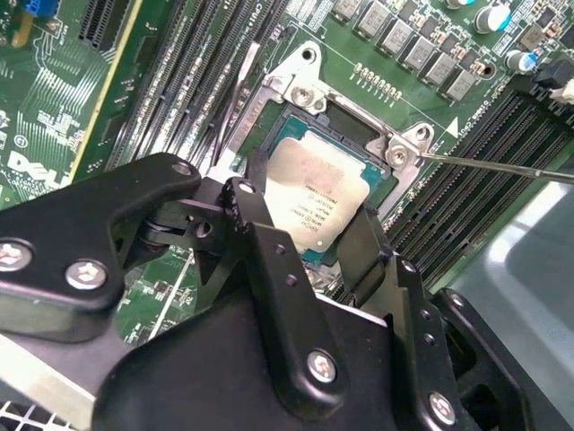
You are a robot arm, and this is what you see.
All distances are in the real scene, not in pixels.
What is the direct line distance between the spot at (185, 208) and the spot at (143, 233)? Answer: 13 millimetres
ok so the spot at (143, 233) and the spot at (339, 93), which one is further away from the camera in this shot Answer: The spot at (339, 93)
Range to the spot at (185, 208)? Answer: 100 millimetres
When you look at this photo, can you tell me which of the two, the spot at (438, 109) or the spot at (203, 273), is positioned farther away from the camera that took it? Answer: The spot at (438, 109)
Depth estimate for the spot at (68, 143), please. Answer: 146 millimetres
